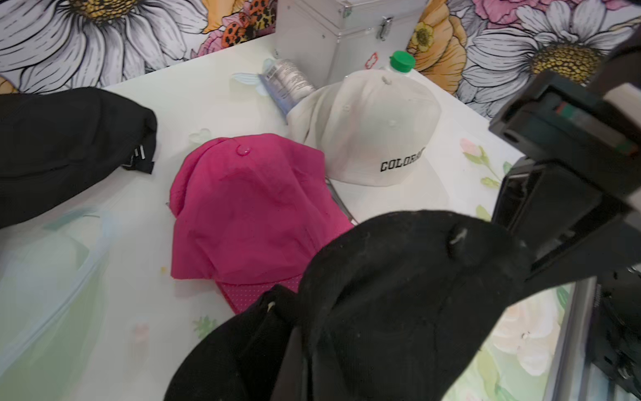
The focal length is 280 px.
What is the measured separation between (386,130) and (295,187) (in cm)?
13.9

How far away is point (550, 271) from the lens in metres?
0.141

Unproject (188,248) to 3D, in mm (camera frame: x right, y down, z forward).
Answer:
(-131, 44, 274)

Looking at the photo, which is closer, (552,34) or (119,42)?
(119,42)

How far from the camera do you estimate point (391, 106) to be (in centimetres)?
35.4

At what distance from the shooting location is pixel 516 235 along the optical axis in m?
0.141

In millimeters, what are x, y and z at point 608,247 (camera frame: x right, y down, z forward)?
(128, 19, 128)

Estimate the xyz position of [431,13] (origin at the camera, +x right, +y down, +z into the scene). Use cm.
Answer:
(26.1, -41.4, 64.4)

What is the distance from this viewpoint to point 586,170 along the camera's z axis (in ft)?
0.402

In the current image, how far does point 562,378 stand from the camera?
0.349 meters

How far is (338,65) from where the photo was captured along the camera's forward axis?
1.575 feet

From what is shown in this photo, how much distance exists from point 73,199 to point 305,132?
0.304m

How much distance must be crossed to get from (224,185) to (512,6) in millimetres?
647

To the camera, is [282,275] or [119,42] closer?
[282,275]

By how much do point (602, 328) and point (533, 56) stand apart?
0.473 meters

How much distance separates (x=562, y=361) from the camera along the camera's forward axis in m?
0.361

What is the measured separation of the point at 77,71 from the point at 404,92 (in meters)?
0.483

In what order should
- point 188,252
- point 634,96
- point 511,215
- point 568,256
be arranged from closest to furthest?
point 634,96 < point 568,256 < point 511,215 < point 188,252

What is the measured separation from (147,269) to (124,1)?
364 millimetres

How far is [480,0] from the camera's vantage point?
0.574 metres

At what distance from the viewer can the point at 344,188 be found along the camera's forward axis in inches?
15.35

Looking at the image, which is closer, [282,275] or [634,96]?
[634,96]

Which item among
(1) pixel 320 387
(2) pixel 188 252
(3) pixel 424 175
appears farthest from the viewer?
(3) pixel 424 175
